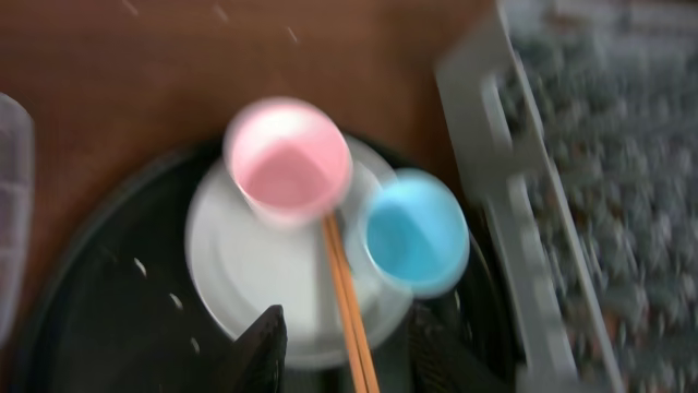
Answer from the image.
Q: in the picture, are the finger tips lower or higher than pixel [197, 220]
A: lower
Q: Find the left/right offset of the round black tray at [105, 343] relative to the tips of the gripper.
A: 173mm to the left
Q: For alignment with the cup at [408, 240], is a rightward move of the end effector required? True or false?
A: true
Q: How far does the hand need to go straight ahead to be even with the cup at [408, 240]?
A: approx. 162mm
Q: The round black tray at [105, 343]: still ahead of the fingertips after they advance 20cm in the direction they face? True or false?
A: false
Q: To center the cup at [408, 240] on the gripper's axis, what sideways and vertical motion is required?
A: 46mm to the right, then 79mm down
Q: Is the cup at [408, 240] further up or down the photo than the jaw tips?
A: up
